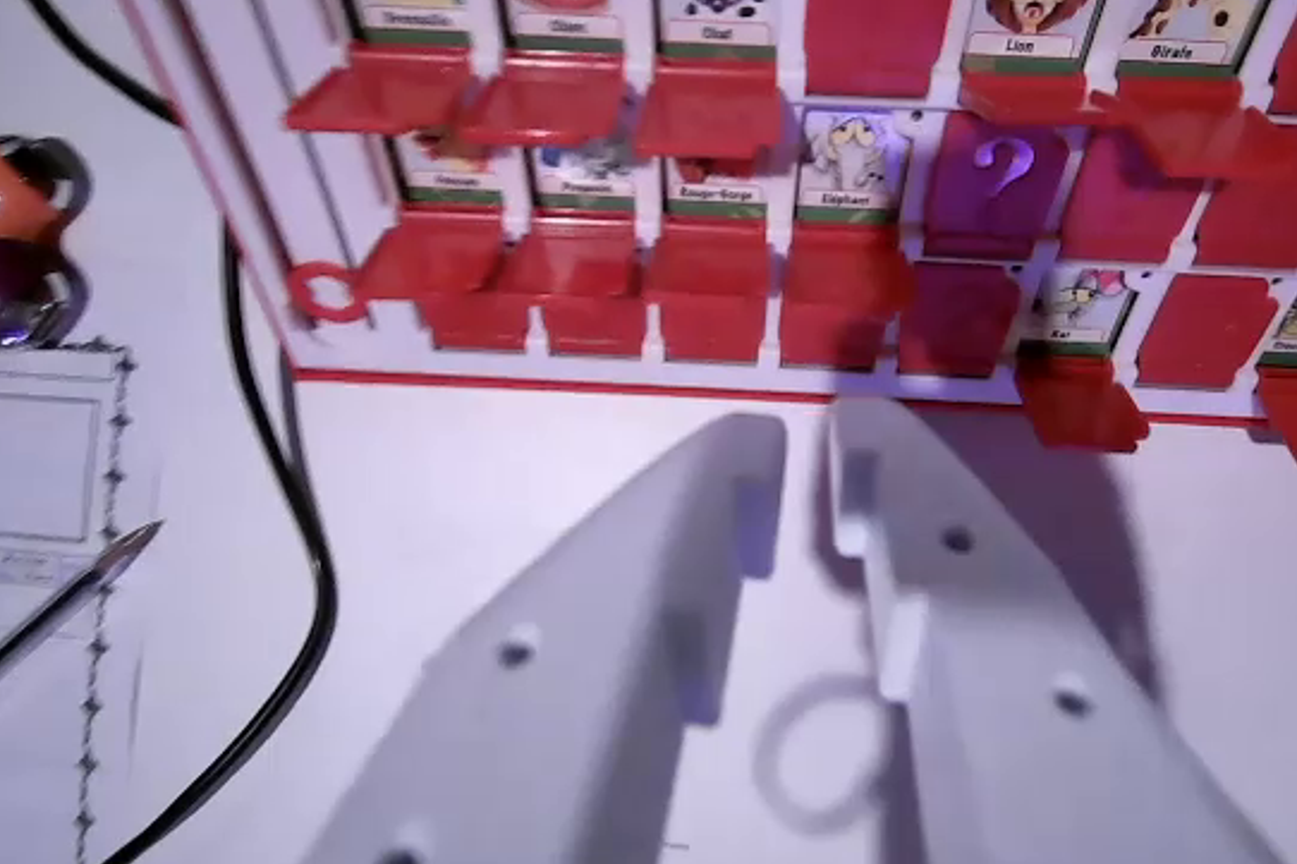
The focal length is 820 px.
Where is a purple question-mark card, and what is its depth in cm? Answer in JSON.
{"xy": [996, 173], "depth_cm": 18.5}
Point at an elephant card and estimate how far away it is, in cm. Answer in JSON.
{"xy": [848, 161], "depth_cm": 19.0}
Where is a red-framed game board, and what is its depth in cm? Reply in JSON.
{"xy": [202, 70], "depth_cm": 17.4}
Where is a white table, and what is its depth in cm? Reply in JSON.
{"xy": [513, 475], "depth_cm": 23.9}
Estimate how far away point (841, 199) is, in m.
0.196
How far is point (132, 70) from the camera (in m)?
0.247
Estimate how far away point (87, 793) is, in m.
0.232
